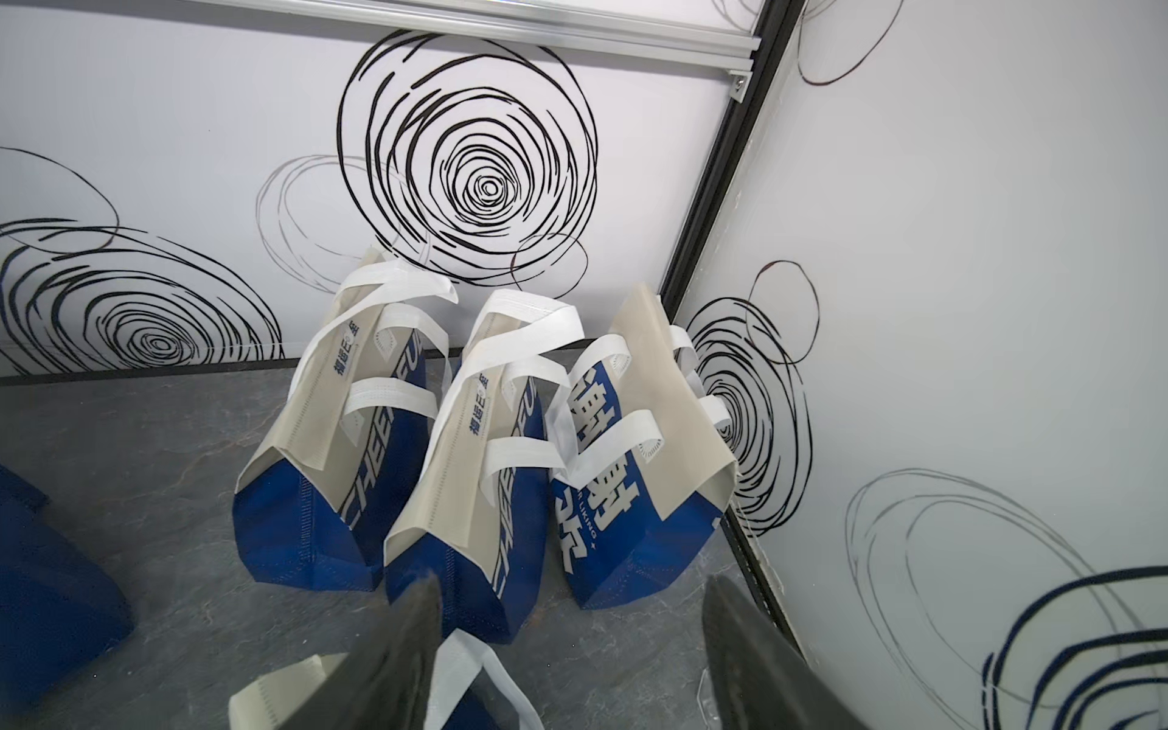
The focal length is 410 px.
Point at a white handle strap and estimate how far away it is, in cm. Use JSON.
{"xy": [464, 655], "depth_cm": 22.9}
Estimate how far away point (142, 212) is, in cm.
46.7
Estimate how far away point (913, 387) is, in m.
0.356
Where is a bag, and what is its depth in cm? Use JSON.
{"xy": [334, 467], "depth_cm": 28.3}
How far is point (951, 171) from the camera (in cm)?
31.9
